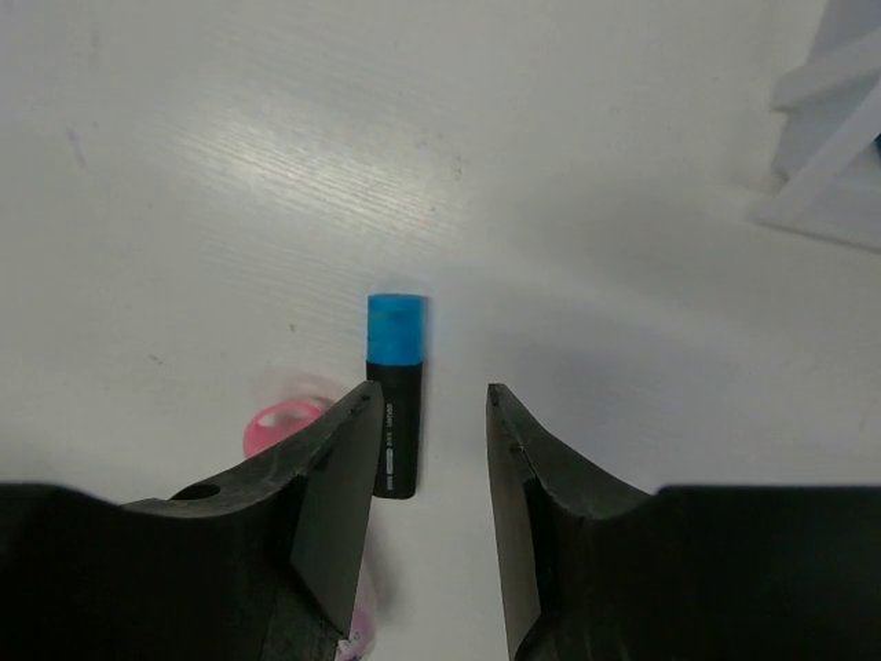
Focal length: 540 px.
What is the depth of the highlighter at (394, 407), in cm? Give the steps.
True size ≈ 10.5 cm
Edge pixels: (392, 497), (397, 293)
Apparent size = √((397 - 392)² + (497 - 293)²) = 204 px
Distance = focal length × true size / apparent size = 540 × 10.5 / 204 = 27.8 cm
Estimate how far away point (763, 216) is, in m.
0.250
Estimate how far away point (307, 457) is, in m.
0.091
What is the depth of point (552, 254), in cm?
26.0
